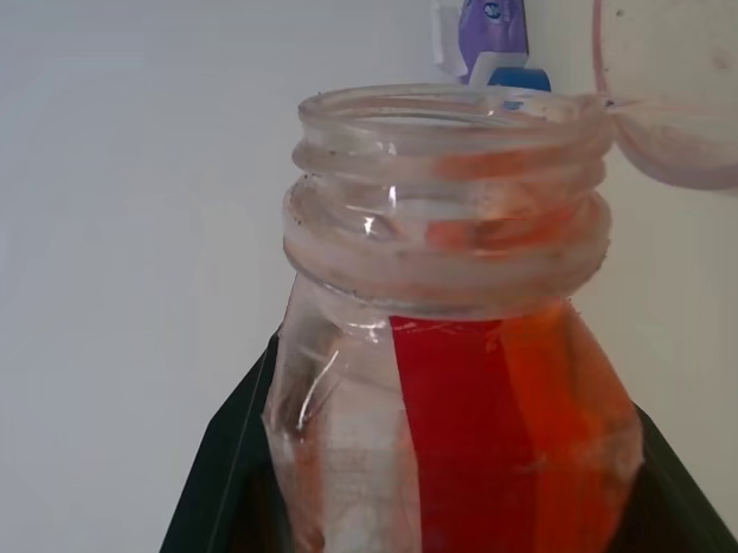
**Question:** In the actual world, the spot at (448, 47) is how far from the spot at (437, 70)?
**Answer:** 0.043 m

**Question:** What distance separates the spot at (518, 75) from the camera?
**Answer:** 0.495 m

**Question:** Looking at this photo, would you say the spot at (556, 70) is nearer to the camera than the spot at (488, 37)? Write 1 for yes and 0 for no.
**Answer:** 1

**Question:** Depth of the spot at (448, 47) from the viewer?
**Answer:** 0.578 m

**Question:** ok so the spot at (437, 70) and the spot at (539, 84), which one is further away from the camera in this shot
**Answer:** the spot at (437, 70)

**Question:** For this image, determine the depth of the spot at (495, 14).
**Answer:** 0.542 m

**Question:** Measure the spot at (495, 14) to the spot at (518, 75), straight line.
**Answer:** 0.103 m

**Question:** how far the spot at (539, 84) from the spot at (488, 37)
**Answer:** 0.106 m

